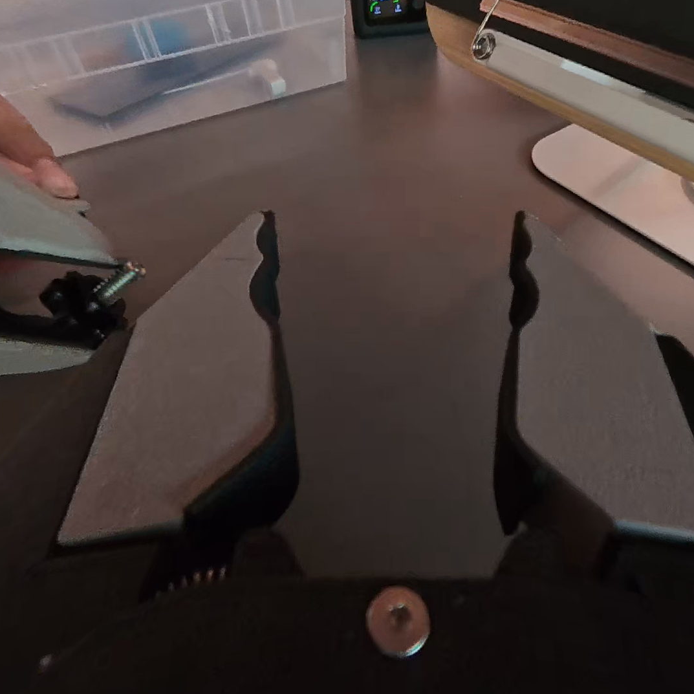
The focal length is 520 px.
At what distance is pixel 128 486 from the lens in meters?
0.07

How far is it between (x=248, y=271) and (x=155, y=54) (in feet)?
0.96

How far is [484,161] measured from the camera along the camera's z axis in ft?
1.00

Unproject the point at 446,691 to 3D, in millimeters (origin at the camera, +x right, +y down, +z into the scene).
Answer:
(9, 29, 50)

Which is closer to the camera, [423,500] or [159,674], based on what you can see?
[159,674]

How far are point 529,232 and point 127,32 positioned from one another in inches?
12.04

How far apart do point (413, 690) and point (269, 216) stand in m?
0.10

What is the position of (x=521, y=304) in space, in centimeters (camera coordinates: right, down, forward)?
(3.6, -1.0, 10.3)

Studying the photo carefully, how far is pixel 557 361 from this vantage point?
84 mm

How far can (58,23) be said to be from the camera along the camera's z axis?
11.33 inches

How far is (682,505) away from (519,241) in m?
0.07

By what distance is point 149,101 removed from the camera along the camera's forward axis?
34.4 centimetres

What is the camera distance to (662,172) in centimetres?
27.4

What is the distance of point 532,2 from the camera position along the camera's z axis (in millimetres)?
200

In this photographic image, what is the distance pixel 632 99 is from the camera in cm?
16.2

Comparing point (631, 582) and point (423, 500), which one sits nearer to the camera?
point (631, 582)

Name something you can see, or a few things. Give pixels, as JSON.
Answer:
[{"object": "clear bins", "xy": [98, 18]}]
